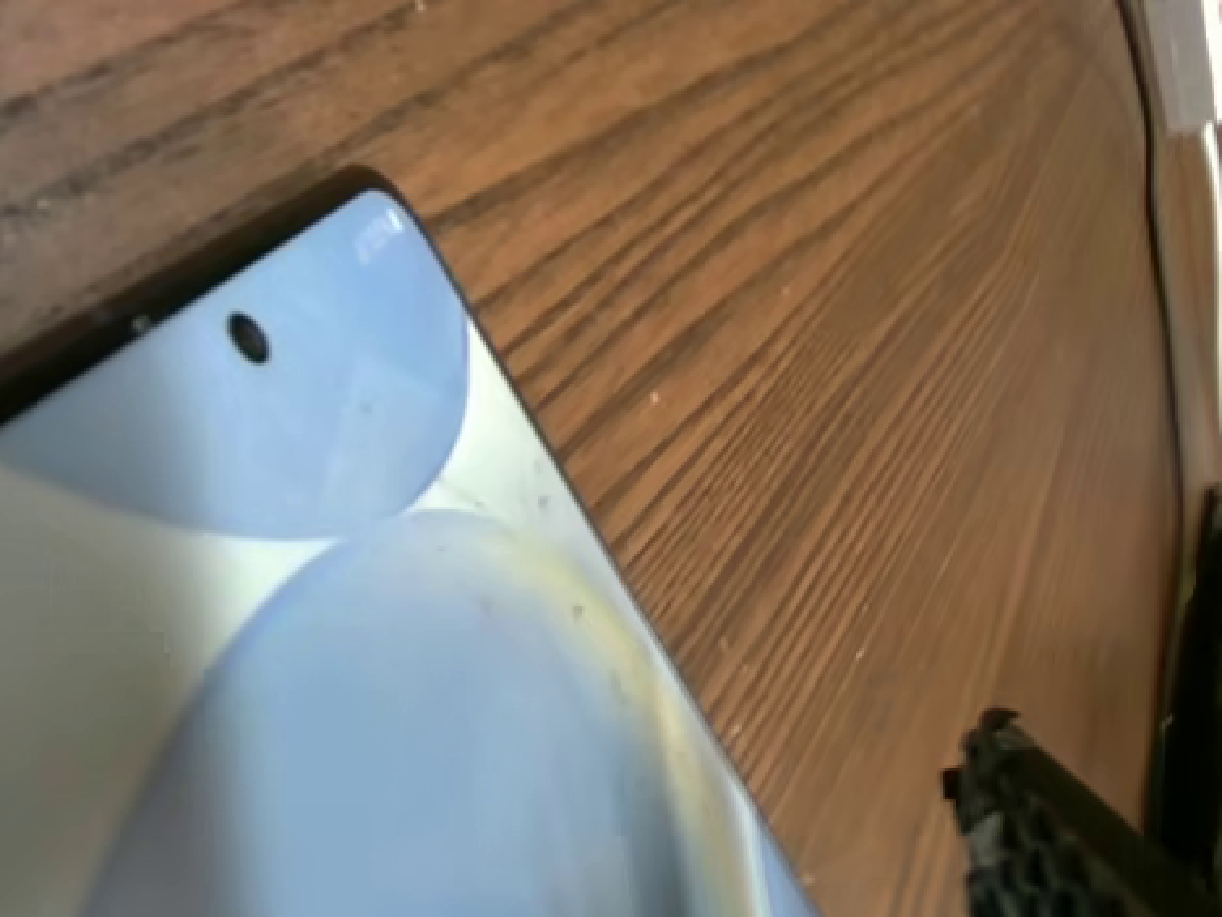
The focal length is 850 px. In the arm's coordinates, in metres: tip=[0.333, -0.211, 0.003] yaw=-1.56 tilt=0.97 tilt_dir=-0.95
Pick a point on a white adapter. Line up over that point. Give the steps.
White adapter: at (1189, 64)
Going straight down, the gripper lands at: (615, 749)
Gap right in the image ≈ 0.376 m
Gap up in the image ≈ 0.244 m
Image right, in the arm's axes = (cos(yaw), sin(yaw)) = (cos(-1.56), sin(-1.56)) = (0.011, -1.000)
Image up, in the arm's axes = (-sin(yaw), cos(yaw)) = (1.000, 0.011)
Move = gap right · image right + gap up · image up = 0.376 · (0.011, -1.000) + 0.244 · (1.000, 0.011) = (0.248, -0.373) m
New position = tip + move = (0.333, -0.211) + (0.248, -0.373) = (0.581, -0.584) m
Distance to move = √(0.248² + (-0.373)²) = 0.448 m
Lined up already (within 0.02 m)? 0.448 ≥ 0.02, so no
